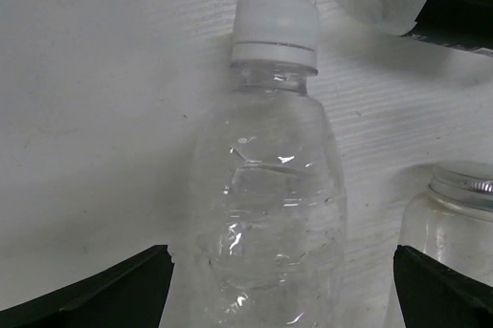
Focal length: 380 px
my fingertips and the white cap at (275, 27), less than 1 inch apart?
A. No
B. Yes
A. No
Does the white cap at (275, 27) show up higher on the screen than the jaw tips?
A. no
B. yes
B. yes
